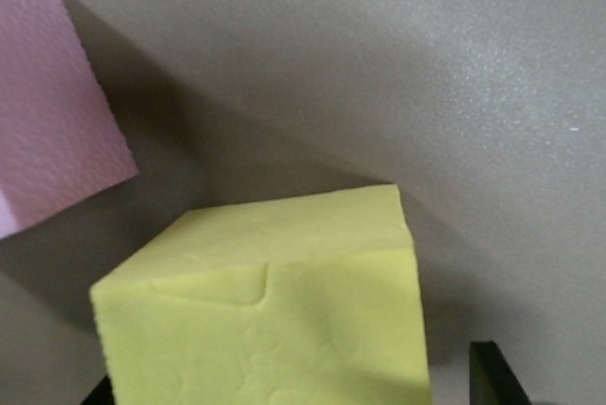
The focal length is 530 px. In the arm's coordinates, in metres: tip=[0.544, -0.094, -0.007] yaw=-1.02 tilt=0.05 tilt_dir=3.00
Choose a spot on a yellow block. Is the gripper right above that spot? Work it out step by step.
Yellow block: at (260, 327)
Spot straight below the gripper: (315, 351)
Error right in the image ≈ -0.003 m
Error up in the image ≈ 0.038 m
Image right, in the arm's axes = (cos(yaw), sin(yaw)) = (cos(-1.02), sin(-1.02)) = (0.523, -0.852)
Image up, in the arm's axes = (-sin(yaw), cos(yaw)) = (0.852, 0.523)
Move = error right × image right + error up × image up = -0.003 × (0.523, -0.852) + 0.038 × (0.852, 0.523) = (0.031, 0.022) m
Goal = tip + move = (0.544, -0.094) + (0.031, 0.022) = (0.575, -0.072) m
Length of the move = √(0.031² + 0.022²) = 0.038 m
Lined up (within 0.02 m)? 0.038 ≥ 0.02, so no
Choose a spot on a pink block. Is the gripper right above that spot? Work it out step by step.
Pink block: at (15, 135)
Spot straight below the gripper: (315, 351)
Error right in the image ≈ -0.057 m
Error up in the image ≈ 0.073 m
Image right, in the arm's axes = (cos(yaw), sin(yaw)) = (cos(-1.02), sin(-1.02)) = (0.523, -0.852)
Image up, in the arm's axes = (-sin(yaw), cos(yaw)) = (0.852, 0.523)
Move = error right × image right + error up × image up = -0.057 × (0.523, -0.852) + 0.073 × (0.852, 0.523) = (0.032, 0.087) m
Goal = tip + move = (0.544, -0.094) + (0.032, 0.087) = (0.576, -0.007) m
Length of the move = √(0.032² + 0.087²) = 0.093 m
Lined up (within 0.02 m)? 0.093 ≥ 0.02, so no
